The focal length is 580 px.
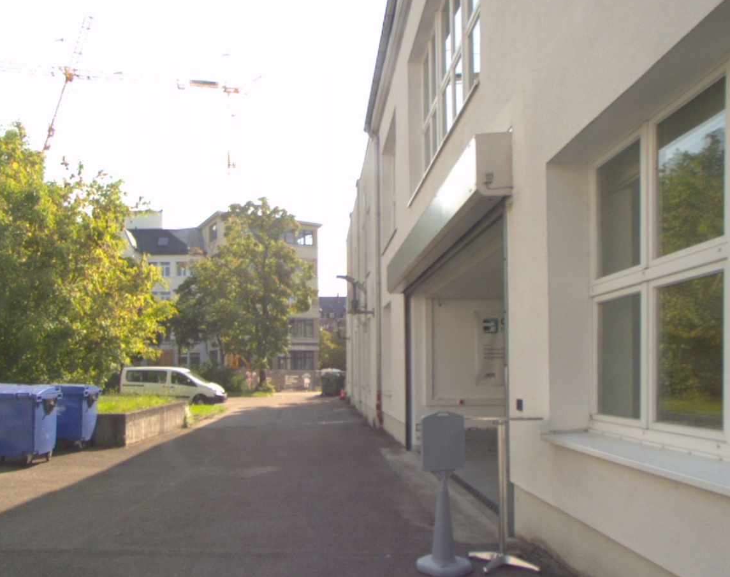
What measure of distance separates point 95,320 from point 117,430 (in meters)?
3.93

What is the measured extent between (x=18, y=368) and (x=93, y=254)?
386cm

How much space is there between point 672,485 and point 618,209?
2.13 meters

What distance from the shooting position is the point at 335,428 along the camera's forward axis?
17.2 meters

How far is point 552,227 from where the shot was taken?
4743 mm

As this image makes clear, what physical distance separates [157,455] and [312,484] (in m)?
4.29

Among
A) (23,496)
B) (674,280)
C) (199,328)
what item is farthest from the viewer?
(199,328)

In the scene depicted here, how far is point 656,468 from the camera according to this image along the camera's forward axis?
11.9 ft

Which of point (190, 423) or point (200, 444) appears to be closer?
point (200, 444)

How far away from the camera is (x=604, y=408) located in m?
4.45

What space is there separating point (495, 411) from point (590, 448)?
7.37 m

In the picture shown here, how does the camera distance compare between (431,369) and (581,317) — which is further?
(431,369)

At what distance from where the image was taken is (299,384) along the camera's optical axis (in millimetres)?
52429

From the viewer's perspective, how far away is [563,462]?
436cm

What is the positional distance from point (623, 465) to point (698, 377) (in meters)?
1.94

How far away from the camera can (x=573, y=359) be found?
4569mm

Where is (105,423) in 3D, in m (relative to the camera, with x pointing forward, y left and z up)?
(11.36, 5.45, -2.81)

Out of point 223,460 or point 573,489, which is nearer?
point 573,489

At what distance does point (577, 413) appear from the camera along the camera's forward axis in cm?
455

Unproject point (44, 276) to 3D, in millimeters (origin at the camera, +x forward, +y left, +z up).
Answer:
(13310, 7661, 284)

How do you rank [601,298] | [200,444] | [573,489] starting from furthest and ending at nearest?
[200,444] → [601,298] → [573,489]

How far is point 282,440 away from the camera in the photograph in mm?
14250

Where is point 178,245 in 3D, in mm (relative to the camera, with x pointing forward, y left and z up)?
(75178, 24653, 5369)
